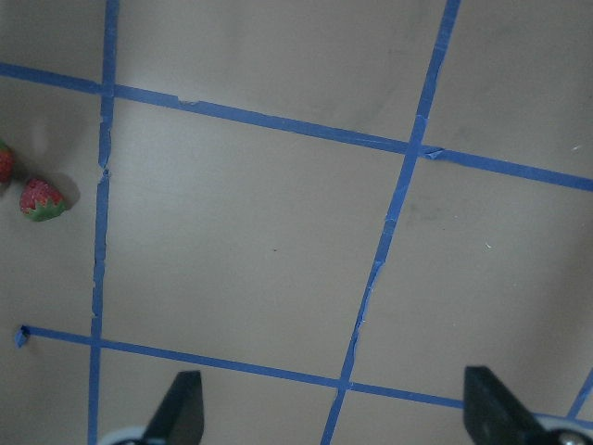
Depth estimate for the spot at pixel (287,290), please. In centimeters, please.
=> 38.8 cm
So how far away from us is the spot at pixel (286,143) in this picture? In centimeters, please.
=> 34.3 cm
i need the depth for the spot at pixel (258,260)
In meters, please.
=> 0.379 m
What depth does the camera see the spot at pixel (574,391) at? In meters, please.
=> 0.421 m
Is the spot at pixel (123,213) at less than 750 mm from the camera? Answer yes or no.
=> yes
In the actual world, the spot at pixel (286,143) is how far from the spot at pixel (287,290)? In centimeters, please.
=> 13.3 cm
